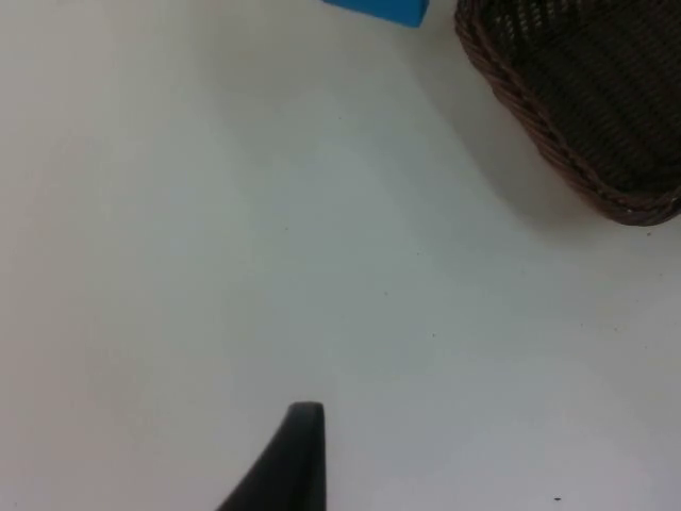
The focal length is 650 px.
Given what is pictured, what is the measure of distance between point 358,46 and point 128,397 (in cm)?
29.4

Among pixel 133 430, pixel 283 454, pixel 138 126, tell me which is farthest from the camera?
pixel 138 126

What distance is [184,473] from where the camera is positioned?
0.378 metres

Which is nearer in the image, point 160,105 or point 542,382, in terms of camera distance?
point 542,382

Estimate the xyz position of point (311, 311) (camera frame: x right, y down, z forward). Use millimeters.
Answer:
(-21, 28, 412)

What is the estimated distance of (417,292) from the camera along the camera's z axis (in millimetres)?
417

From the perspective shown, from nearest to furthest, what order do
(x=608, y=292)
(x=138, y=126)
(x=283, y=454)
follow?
(x=283, y=454), (x=608, y=292), (x=138, y=126)

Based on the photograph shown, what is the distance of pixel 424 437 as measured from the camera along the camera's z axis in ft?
1.264

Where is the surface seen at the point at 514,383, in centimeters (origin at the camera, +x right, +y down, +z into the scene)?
(10.3, 7.0, 39.7)

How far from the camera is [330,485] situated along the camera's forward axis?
37.5cm

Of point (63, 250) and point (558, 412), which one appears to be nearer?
point (558, 412)

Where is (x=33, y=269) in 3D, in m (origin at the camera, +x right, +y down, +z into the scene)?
(-0.199, 0.002, 0.421)

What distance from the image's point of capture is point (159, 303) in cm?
41.4

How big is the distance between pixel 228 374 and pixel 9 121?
0.242 metres

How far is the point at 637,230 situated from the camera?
0.433 metres

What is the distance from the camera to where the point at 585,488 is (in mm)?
376

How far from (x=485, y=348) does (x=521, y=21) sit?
0.746 feet

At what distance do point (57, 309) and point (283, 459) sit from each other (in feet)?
1.191

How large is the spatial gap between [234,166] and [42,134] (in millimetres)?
137

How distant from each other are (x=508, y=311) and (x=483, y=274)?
28 mm

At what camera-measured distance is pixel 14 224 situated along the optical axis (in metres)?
0.433

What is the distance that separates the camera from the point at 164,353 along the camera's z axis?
402 mm
